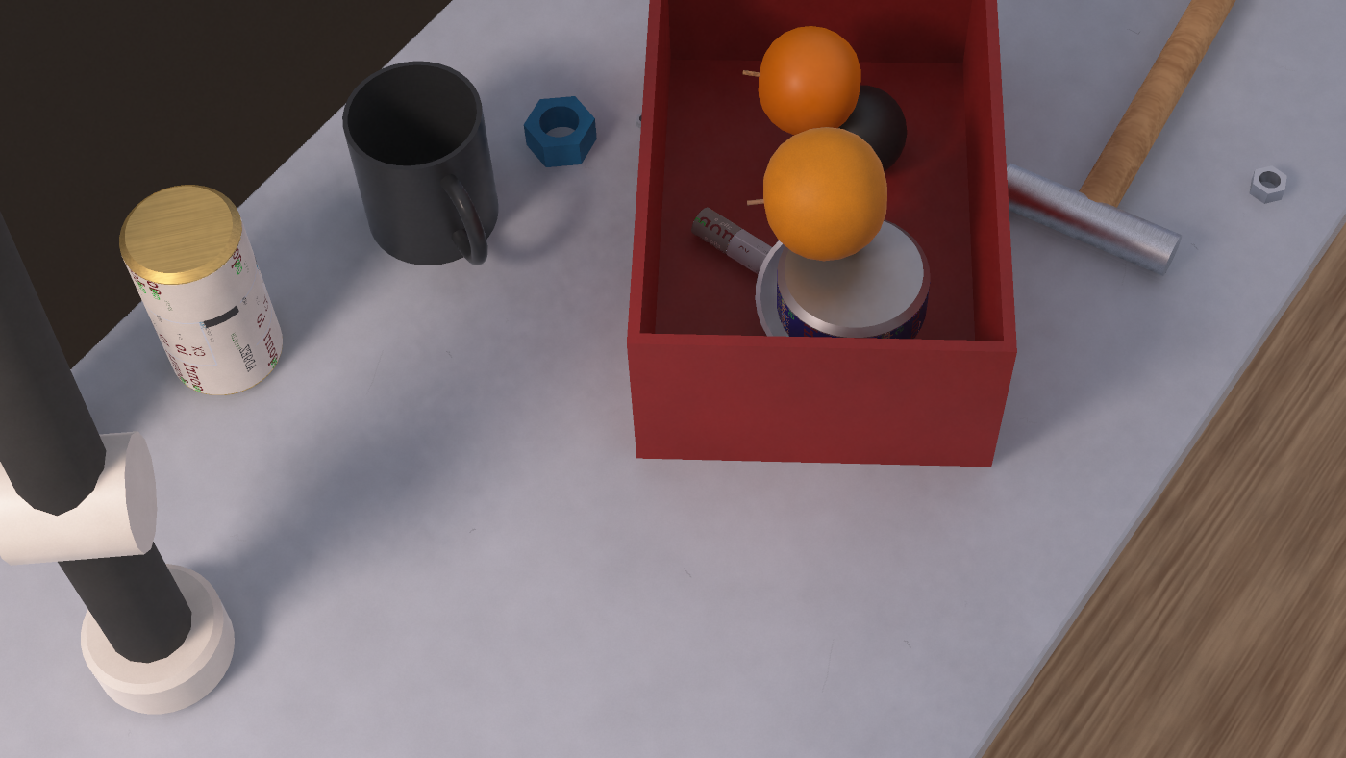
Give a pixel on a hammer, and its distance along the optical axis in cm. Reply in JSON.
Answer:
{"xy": [1125, 156], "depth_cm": 119.3}

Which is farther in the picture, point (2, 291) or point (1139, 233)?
point (1139, 233)

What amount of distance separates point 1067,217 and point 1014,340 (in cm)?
18.8

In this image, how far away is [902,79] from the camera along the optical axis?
1.26m

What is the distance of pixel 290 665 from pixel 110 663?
0.308 ft

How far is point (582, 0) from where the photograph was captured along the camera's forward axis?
1.31 m

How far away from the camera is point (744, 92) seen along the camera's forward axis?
4.122 feet

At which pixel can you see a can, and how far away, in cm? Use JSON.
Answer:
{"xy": [857, 290], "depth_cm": 108.8}

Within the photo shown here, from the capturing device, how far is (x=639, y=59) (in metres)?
1.28

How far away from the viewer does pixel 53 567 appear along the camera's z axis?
1.09 meters

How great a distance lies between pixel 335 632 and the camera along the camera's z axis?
1.07m

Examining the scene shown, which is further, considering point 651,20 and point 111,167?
point 111,167

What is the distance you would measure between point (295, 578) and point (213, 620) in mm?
63

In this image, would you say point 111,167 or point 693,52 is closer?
point 693,52

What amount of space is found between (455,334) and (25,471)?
0.35m

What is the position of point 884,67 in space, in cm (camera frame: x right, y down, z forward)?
(13.5, -19.9, 126.4)

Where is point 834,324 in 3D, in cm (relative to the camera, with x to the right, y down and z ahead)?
(8.8, -3.0, 107.6)

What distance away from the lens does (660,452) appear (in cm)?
111.4

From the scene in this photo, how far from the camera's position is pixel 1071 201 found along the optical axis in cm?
117.5
